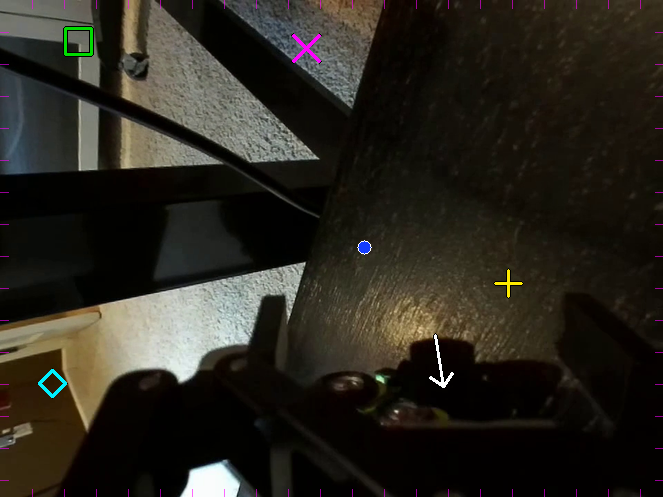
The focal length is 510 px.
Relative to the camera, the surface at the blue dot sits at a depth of 26.1 cm.
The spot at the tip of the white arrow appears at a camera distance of 23.5 cm.
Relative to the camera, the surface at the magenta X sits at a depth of 85.9 cm.
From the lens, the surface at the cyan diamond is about 249.7 cm away.
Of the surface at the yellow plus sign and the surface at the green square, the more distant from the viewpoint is the surface at the green square.
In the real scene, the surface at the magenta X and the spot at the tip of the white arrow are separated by 74.9 cm, point to point.
